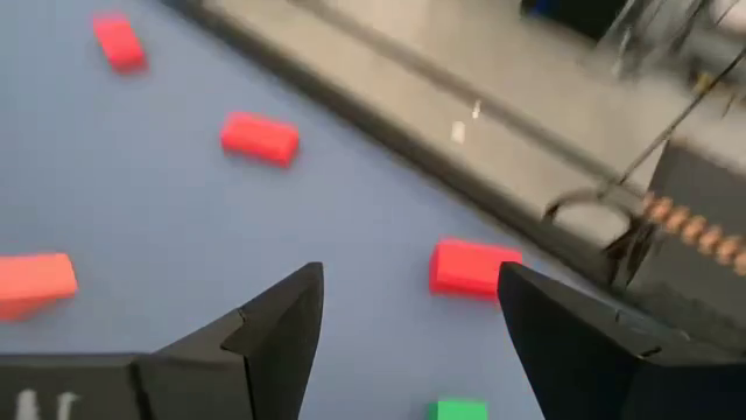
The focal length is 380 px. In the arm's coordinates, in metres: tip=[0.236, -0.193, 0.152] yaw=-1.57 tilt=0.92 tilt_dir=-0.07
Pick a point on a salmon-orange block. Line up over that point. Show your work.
Salmon-orange block: pixel (37, 275)
Where the gripper would land: (367, 368)
Offset right in the picture ~ -0.208 m
Offset up in the picture ~ 0.045 m
Picture right, in the arm's axes = (cos(yaw), sin(yaw)) = (cos(-1.57), sin(-1.57)) = (0.001, -1.000)
Picture up, in the arm's axes = (-sin(yaw), cos(yaw)) = (1.000, 0.001)
Move = offset right * picture right + offset up * picture up = -0.208 * (0.001, -1.000) + 0.045 * (1.000, 0.001) = (0.045, 0.208) m
Goal = tip + move = (0.236, -0.193) + (0.045, 0.208) = (0.281, 0.015) m
Length of the move = sqrt(0.045**2 + 0.208**2) = 0.213 m
Lined up before moving (within 0.02 m)? 0.213 >= 0.02, so no
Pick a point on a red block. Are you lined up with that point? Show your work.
Red block: pixel (464, 261)
Where the gripper would land: (367, 368)
Offset right in the picture ~ 0.063 m
Offset up in the picture ~ 0.066 m
Picture right, in the arm's axes = (cos(yaw), sin(yaw)) = (cos(-1.57), sin(-1.57)) = (0.001, -1.000)
Picture up, in the arm's axes = (-sin(yaw), cos(yaw)) = (1.000, 0.001)
Move = offset right * picture right + offset up * picture up = 0.063 * (0.001, -1.000) + 0.066 * (1.000, 0.001) = (0.066, -0.063) m
Goal = tip + move = (0.236, -0.193) + (0.066, -0.063) = (0.302, -0.256) m
Length of the move = sqrt(0.066**2 + (-0.063)**2) = 0.091 m
Lined up (within 0.02 m)? 0.091 >= 0.02, so no
